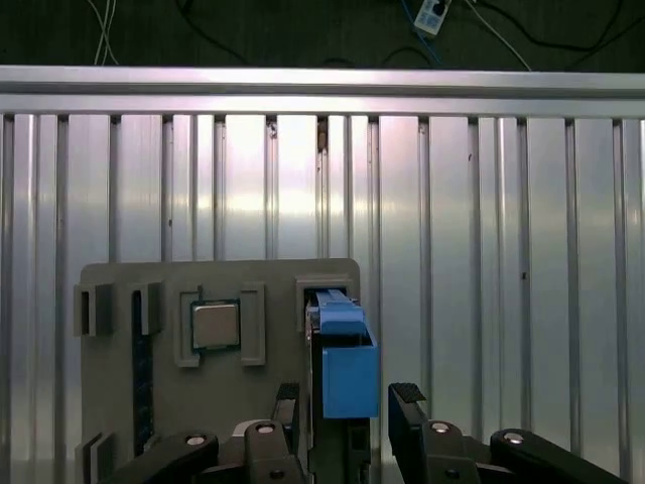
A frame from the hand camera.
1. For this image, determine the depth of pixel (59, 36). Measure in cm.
113.2 centimeters
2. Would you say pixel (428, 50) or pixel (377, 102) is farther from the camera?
pixel (428, 50)
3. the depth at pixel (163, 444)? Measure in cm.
10.4 centimeters
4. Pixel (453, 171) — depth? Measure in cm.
31.6 centimeters
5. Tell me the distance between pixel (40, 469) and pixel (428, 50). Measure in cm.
125.8 centimeters
